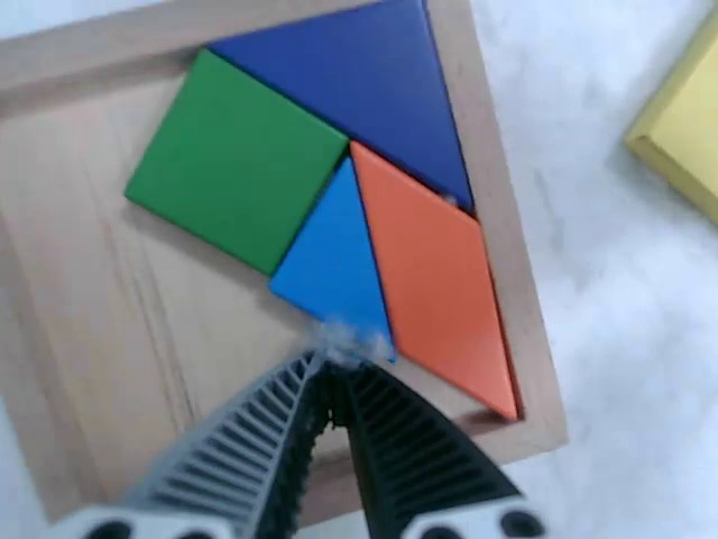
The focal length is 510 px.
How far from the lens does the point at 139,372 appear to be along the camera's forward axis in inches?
4.35

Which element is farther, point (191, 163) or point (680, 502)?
point (680, 502)

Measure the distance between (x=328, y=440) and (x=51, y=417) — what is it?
6.0 cm

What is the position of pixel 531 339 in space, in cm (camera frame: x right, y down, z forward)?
(4.1, 1.7, 11.3)

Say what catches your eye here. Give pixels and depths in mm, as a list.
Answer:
- tray (100, 337): 109 mm

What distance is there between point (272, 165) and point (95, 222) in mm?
38

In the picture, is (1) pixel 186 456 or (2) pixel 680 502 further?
(2) pixel 680 502

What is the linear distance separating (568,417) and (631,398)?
0.02 m

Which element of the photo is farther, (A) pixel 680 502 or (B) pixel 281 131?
(A) pixel 680 502

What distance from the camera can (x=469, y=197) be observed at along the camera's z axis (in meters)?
0.11

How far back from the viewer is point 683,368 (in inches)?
4.76

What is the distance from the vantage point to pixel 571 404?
12.0 centimetres

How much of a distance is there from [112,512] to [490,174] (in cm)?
9.1

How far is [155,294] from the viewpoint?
0.11 m

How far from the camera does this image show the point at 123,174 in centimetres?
10.4

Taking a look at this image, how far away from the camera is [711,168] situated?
0.11m

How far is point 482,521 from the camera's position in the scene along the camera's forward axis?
2.93 inches

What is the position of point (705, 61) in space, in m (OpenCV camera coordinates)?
(0.072, -0.041, 0.102)
